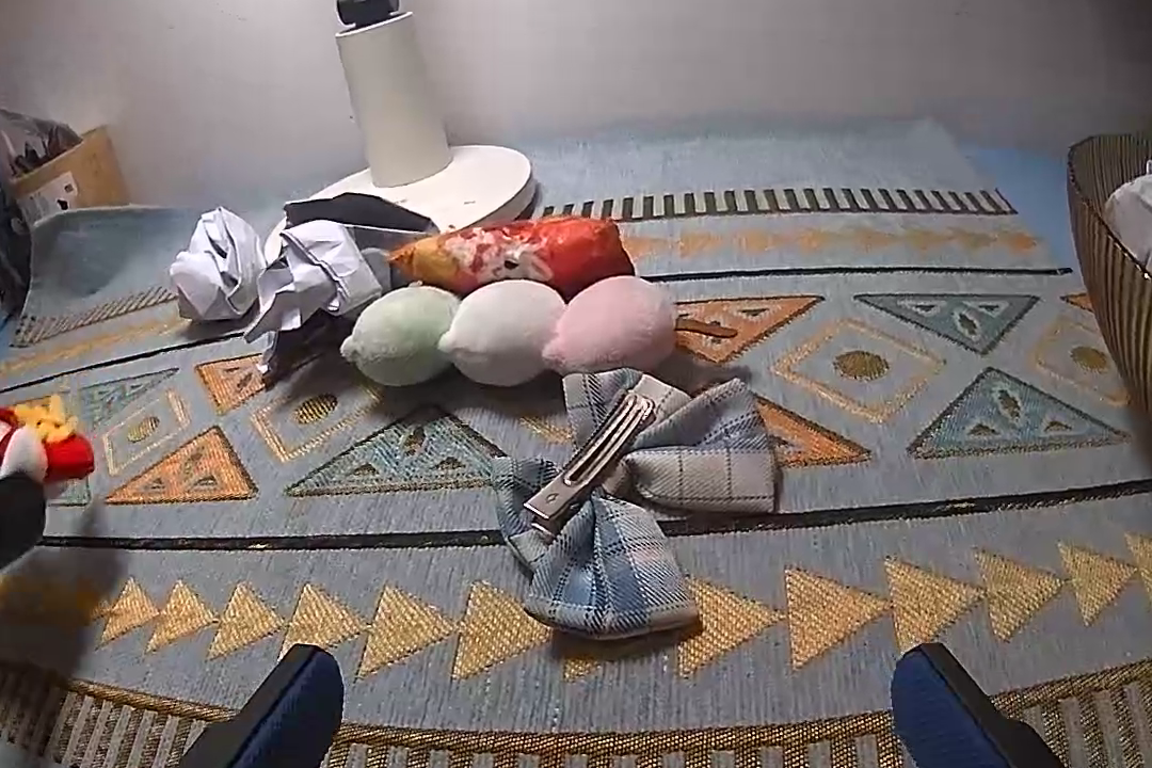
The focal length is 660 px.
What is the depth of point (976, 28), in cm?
30.6
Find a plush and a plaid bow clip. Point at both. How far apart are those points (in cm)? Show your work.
Plush: at (395, 337), depth ~ 20.6 cm
Plaid bow clip: at (603, 569), depth ~ 15.5 cm
Difference in the image plane ~ 9.6 cm
Depth difference = 20.6 - 15.5 = 5.1 cm
Distance = sqrt(difference in the image plane**2 + depth difference**2) = sqrt(9.6**2 + 5.1**2) = 10.9 cm
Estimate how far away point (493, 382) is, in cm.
21.1
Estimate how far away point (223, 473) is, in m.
0.212
